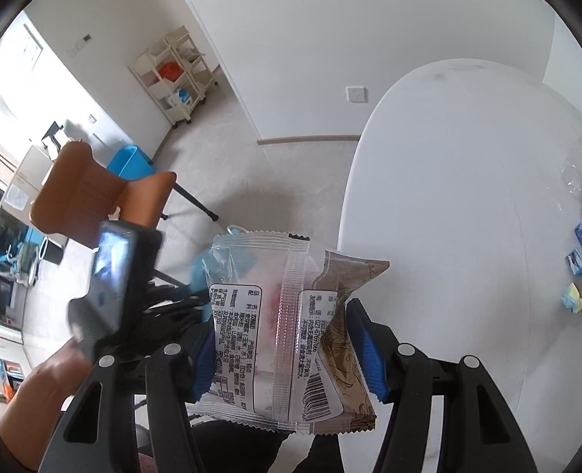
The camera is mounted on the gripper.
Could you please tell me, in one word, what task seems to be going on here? Tidying
Work out how far the spot at [221, 359] is from the camera's viewpoint. Use centimeters. 8.8
Of the table at [442, 222] and the shelf cart at [174, 69], which lies nearer to the camera? table
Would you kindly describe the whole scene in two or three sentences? A black gripper is in front of a crinkled, partly clear plastic package with printed labels, beside a large white table with a rounded corner. A brown chair with dark legs stands on the grey floor to the left, and a white shelf cart is against the wall behind it. A hand and a blurry black device are also visible at the left, and a few small items lie at the right edge of the table.
Estimate depth: the spot at [435, 366]. Use centimeters. 6.5
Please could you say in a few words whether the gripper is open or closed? Partly open, around a package
